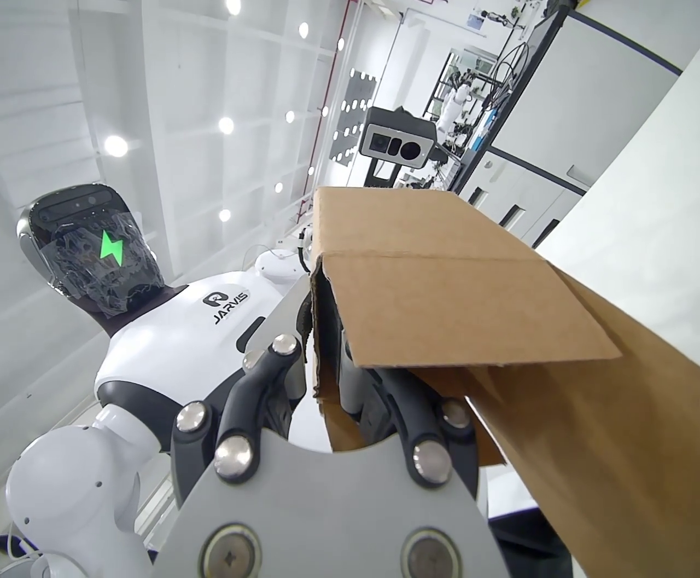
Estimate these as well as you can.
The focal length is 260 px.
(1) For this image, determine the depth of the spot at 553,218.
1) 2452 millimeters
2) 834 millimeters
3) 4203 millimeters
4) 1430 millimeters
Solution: 2)
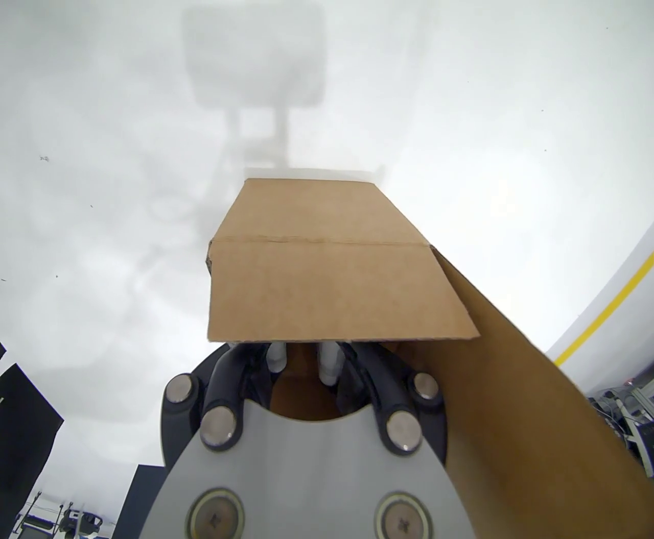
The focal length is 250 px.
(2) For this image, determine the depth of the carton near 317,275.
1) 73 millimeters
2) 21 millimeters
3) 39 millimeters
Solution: 1)
